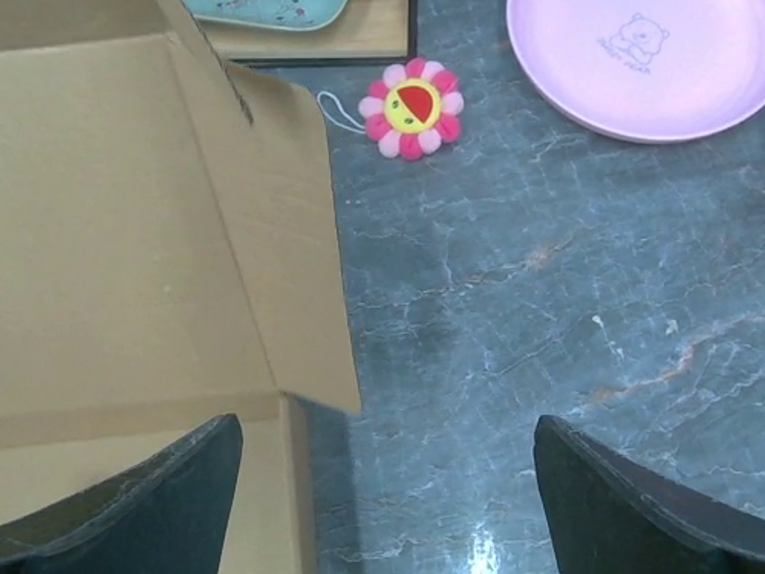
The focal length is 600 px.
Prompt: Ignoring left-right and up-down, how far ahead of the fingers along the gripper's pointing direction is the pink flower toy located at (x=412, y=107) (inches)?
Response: 12.1 inches

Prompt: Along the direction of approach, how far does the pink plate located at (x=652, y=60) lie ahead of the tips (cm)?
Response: 34.9 centimeters

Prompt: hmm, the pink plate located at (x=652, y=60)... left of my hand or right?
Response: Right

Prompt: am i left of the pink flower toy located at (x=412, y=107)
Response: Yes

